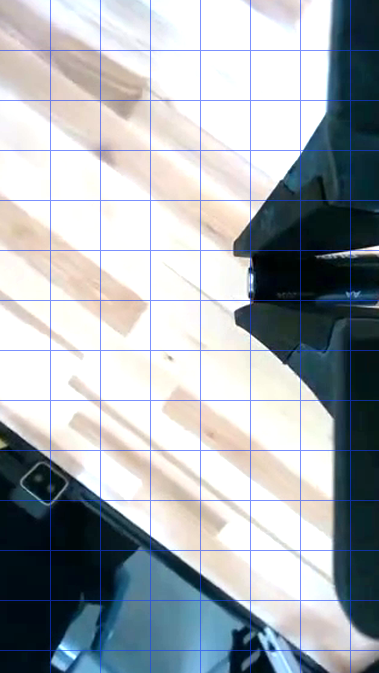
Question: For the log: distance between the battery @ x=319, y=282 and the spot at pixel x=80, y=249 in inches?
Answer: Approximately 13.5 inches.

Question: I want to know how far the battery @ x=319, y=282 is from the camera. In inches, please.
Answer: Approximately 3.9 inches.

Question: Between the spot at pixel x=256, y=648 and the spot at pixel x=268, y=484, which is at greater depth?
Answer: The spot at pixel x=256, y=648.

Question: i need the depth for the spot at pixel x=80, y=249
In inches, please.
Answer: Approximately 15.8 inches.

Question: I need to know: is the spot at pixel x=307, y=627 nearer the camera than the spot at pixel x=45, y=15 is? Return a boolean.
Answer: False

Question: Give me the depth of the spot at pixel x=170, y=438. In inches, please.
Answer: Approximately 16.9 inches.

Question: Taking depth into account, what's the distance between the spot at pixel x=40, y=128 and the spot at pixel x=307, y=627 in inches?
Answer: Approximately 24.2 inches.

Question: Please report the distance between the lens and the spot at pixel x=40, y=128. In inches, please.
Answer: Approximately 14.9 inches.

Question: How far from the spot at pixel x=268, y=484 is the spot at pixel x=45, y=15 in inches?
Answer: Approximately 20.2 inches.

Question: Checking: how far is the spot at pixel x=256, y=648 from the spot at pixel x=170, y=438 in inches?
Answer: Approximately 17.6 inches.

